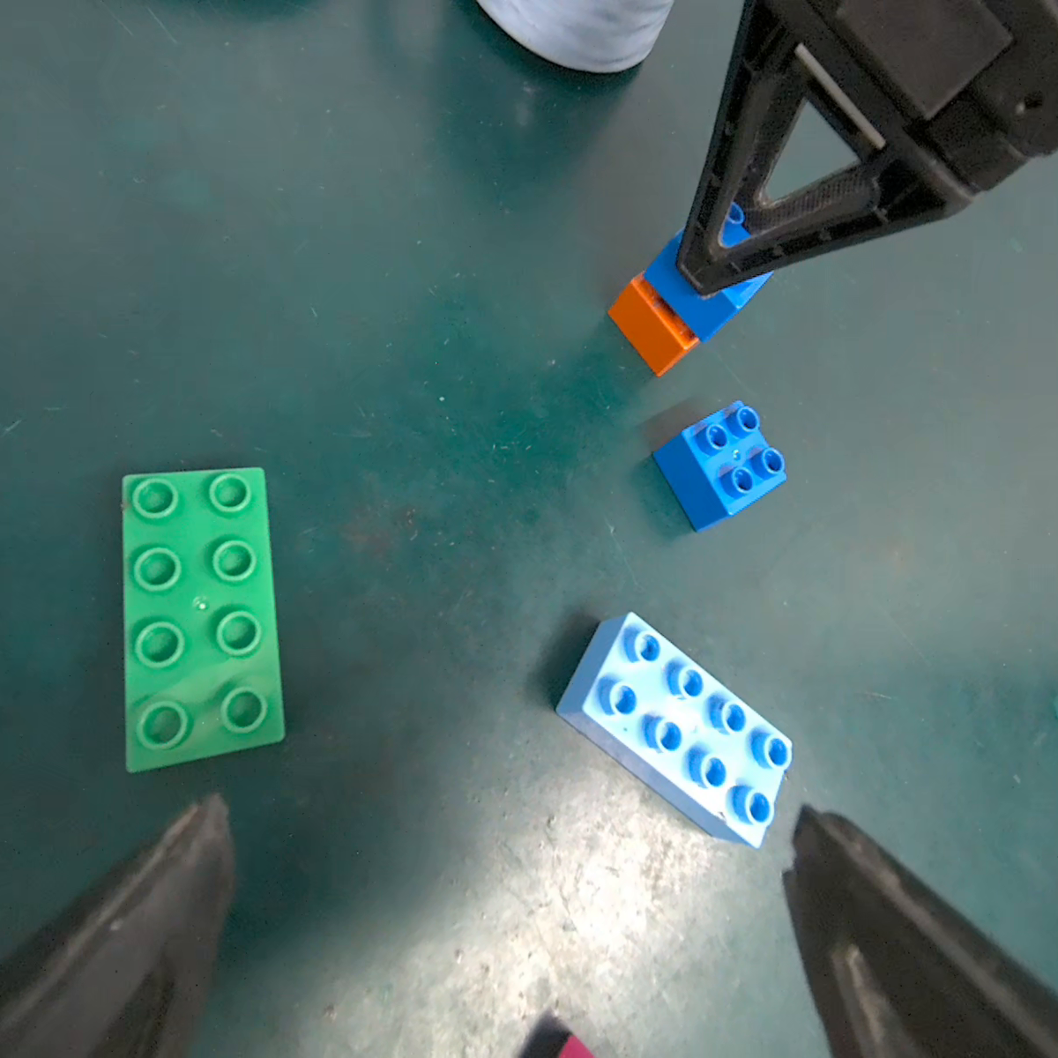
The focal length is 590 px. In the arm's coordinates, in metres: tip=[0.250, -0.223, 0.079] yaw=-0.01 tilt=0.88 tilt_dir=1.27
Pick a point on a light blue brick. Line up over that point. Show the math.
Light blue brick: pixel (676, 725)
Where the gripper would land: (428, 814)
Gap right in the picture ≈ 0.064 m
Gap up in the picture ≈ 0.021 m
Picture right, in the arm's axes = (cos(yaw), sin(yaw)) = (cos(-0.01), sin(-0.01)) = (1.000, -0.010)
Picture up, in the arm's axes = (-sin(yaw), cos(yaw)) = (0.010, 1.000)
Move = gap right * picture right + gap up * picture up = 0.064 * (1.000, -0.010) + 0.021 * (0.010, 1.000) = (0.064, 0.020) m
Target = tip + move = (0.250, -0.223) + (0.064, 0.020) = (0.314, -0.203) m
Distance to move = sqrt(0.064^2 + 0.020^2) = 0.067 m
Lined up already (within 0.02 m)? 0.067 >= 0.02, so no
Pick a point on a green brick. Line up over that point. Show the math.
Green brick: pixel (200, 617)
Where the gripper would land: (428, 814)
Gap right in the picture ≈ -0.058 m
Gap up in the picture ≈ 0.041 m
Picture right, in the arm's axes = (cos(yaw), sin(yaw)) = (cos(-0.01), sin(-0.01)) = (1.000, -0.010)
Picture up, in the arm's axes = (-sin(yaw), cos(yaw)) = (0.010, 1.000)
Move = gap right * picture right + gap up * picture up = -0.058 * (1.000, -0.010) + 0.041 * (0.010, 1.000) = (-0.058, 0.042) m
Target = tip + move = (0.250, -0.223) + (-0.058, 0.042) = (0.192, -0.181) m
Distance to move = sqrt((-0.058)^2 + 0.042^2) = 0.072 m
Lined up already (within 0.02 m)? 0.072 >= 0.02, so no
